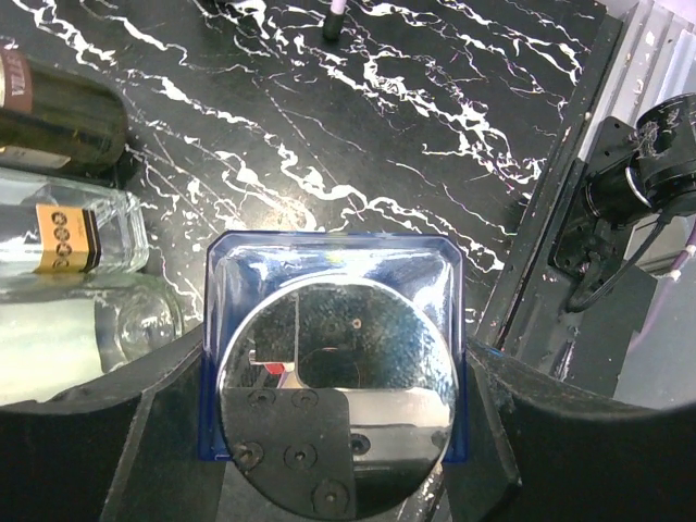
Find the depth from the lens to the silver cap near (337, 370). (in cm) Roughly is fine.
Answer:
Estimated at 9 cm.
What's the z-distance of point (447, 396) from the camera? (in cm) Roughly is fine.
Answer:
That's 9 cm.
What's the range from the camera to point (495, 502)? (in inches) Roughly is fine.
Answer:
Somewhere near 3 in.
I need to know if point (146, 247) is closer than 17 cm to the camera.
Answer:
no
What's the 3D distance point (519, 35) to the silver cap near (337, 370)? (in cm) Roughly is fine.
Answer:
Roughly 53 cm in a straight line.
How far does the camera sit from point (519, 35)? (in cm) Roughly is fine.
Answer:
Depth: 48 cm.
